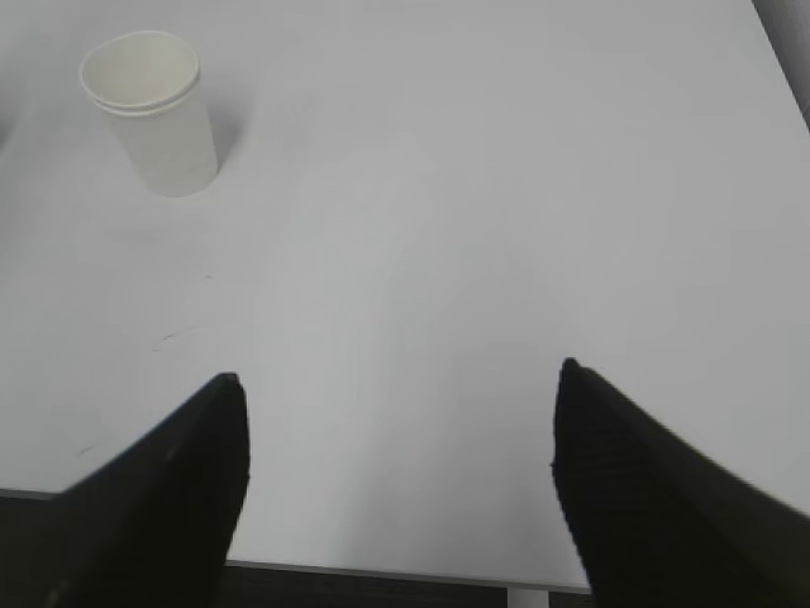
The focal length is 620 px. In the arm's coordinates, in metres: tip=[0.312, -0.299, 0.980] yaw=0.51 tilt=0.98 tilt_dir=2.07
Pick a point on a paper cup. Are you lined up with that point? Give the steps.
Paper cup: at (142, 75)
Spot straight below the gripper: (385, 566)
Offset right in the picture ≈ -0.163 m
Offset up in the picture ≈ 0.296 m
Picture right, in the arm's axes = (cos(yaw), sin(yaw)) = (cos(0.51), sin(0.51)) = (0.873, 0.488)
Picture up, in the arm's axes = (-sin(yaw), cos(yaw)) = (-0.488, 0.873)
Move = offset right × picture right + offset up × picture up = -0.163 × (0.873, 0.488) + 0.296 × (-0.488, 0.873) = (-0.287, 0.179) m
Target = tip + move = (0.312, -0.299) + (-0.287, 0.179) = (0.025, -0.120) m
Length of the move = √((-0.287)² + 0.179²) = 0.338 m
Lined up (within 0.02 m)? 0.338 ≥ 0.02, so no
